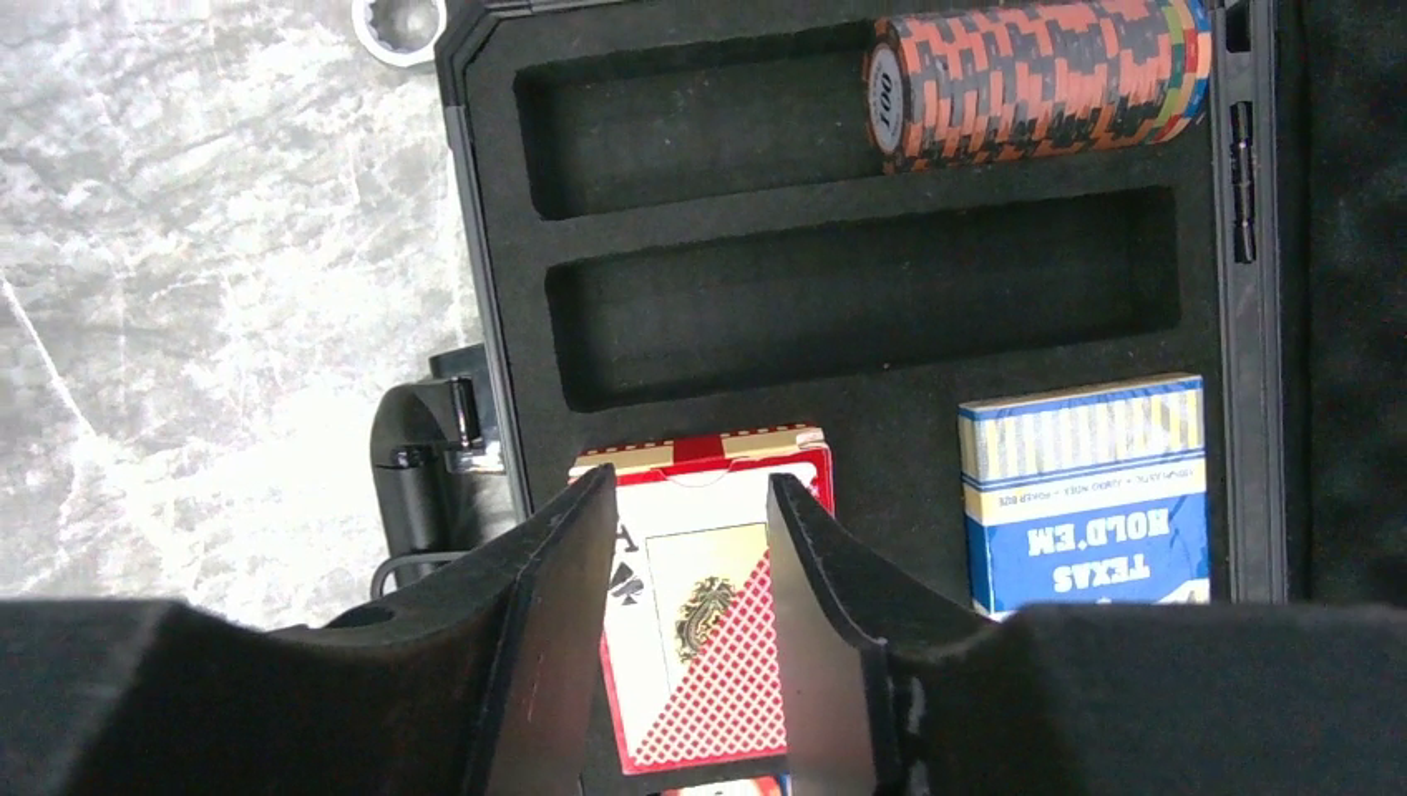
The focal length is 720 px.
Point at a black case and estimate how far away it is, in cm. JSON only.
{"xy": [730, 282], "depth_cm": 21.4}
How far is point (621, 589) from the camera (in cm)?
19.0
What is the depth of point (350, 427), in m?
0.25
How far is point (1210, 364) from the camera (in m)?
0.20
